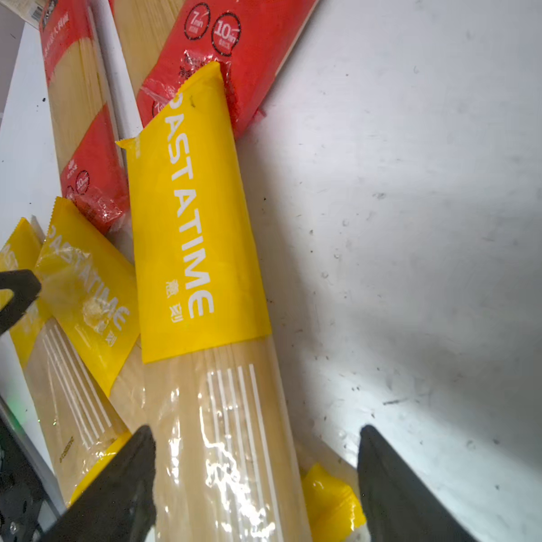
### does the gripper need to shift right to line up with the yellow packet near column 228, row 446
Nope.

### Estimate the distance from the camera to the yellow packet near column 228, row 446.
13.9 centimeters.

